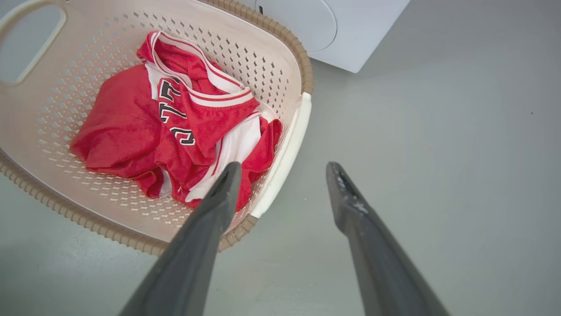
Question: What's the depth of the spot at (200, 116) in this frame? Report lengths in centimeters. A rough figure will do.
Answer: approximately 31 cm

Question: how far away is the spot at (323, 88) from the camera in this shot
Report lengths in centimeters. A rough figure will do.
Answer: approximately 38 cm

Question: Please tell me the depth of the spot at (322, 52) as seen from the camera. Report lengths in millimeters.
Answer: approximately 351 mm

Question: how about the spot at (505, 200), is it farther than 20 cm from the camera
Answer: yes

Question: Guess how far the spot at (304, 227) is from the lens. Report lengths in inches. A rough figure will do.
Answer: approximately 13 in

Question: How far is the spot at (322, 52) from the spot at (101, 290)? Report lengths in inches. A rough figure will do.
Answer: approximately 19 in

